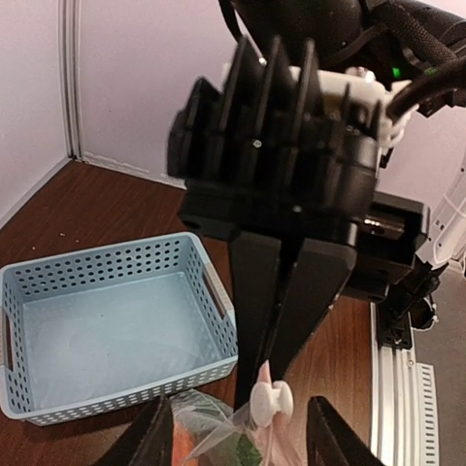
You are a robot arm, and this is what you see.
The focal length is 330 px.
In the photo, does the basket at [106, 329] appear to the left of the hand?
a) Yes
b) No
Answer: a) Yes
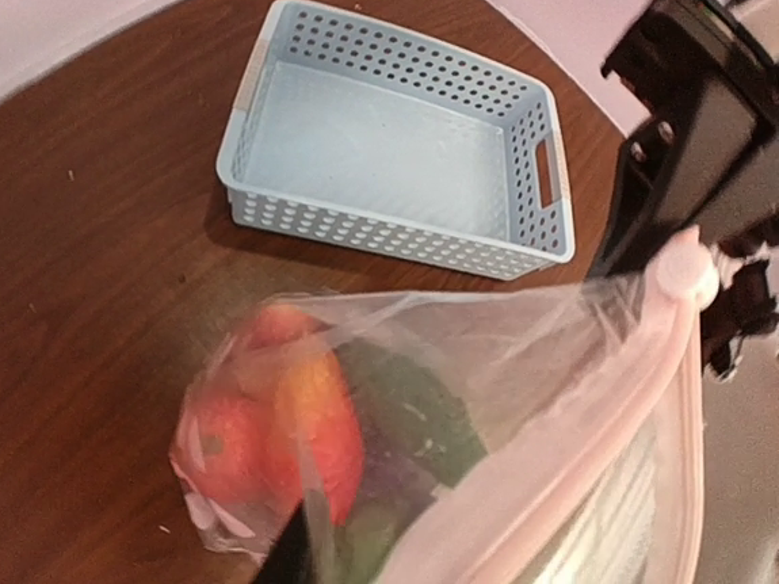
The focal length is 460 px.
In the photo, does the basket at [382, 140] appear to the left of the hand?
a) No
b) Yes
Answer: a) No
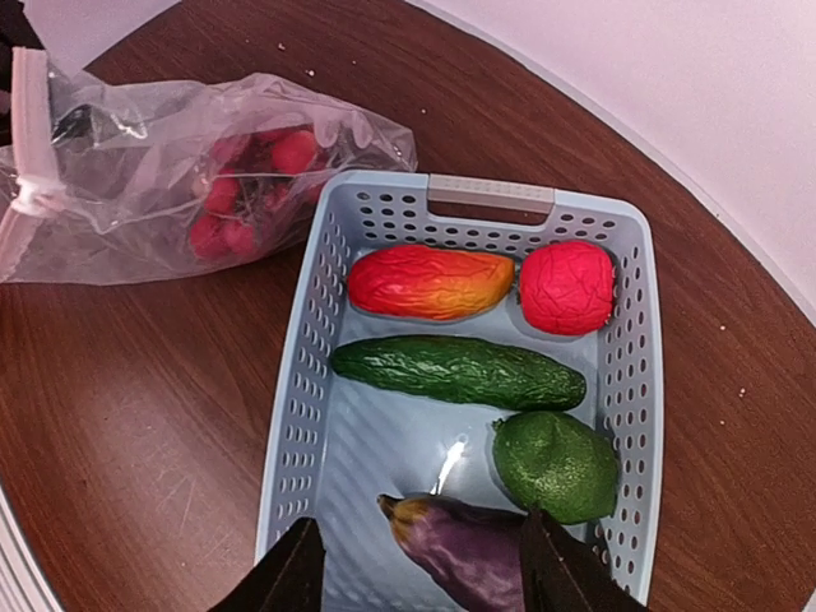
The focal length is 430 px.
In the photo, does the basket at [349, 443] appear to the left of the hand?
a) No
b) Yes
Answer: b) Yes
